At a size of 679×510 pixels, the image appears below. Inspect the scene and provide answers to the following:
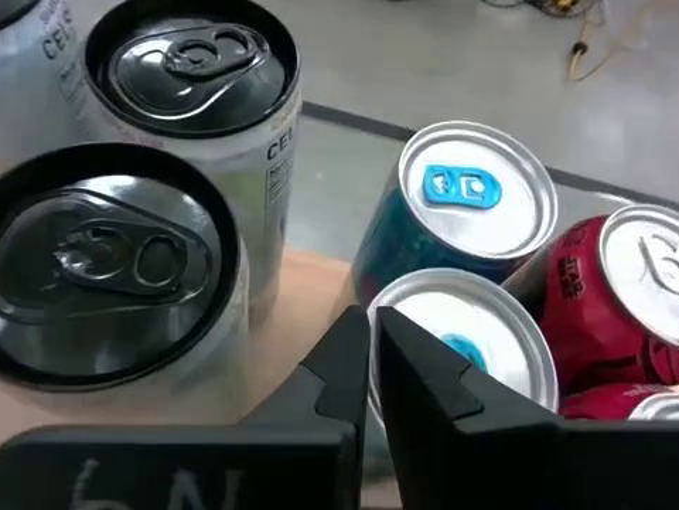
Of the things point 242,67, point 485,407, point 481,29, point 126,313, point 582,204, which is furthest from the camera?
point 481,29

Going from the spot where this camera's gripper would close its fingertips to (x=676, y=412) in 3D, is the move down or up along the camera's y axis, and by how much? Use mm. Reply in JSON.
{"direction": "down", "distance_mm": 26}

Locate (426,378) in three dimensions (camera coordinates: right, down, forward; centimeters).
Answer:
(1.3, 1.9, 7.0)

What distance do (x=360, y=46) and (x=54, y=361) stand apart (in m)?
1.99

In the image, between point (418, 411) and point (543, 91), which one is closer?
point (418, 411)

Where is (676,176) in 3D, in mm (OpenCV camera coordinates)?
(1345, -313, 1823)

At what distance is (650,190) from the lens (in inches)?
69.20

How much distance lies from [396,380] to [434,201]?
6.9 centimetres

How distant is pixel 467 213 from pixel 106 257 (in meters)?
0.10

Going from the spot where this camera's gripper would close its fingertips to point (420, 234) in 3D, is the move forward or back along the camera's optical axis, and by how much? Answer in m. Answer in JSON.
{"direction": "forward", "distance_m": 0.025}

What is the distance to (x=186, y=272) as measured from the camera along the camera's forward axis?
0.09m

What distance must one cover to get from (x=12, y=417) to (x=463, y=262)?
0.21 m

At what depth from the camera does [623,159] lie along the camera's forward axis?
182.0cm

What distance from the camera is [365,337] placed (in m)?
0.09

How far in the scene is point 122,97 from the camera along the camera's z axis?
110 mm

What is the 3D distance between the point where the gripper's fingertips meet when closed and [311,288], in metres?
0.15

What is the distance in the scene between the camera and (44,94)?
0.13 m

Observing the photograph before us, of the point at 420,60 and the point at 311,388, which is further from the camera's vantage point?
the point at 420,60

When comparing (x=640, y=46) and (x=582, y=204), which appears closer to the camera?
(x=582, y=204)

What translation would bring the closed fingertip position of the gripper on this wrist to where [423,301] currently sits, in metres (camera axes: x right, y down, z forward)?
(0.013, -0.005, 0.013)

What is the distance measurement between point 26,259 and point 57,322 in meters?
0.01

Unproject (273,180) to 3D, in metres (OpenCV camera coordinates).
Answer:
(-0.019, -0.022, 0.135)

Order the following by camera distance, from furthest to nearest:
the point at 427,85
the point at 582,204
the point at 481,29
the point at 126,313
the point at 481,29, the point at 427,85, the point at 582,204, the point at 126,313

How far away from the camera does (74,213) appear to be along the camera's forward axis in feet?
0.30

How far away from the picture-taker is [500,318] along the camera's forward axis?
0.12 m

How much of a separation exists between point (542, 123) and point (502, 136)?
6.244 ft

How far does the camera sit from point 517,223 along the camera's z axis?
0.14 metres
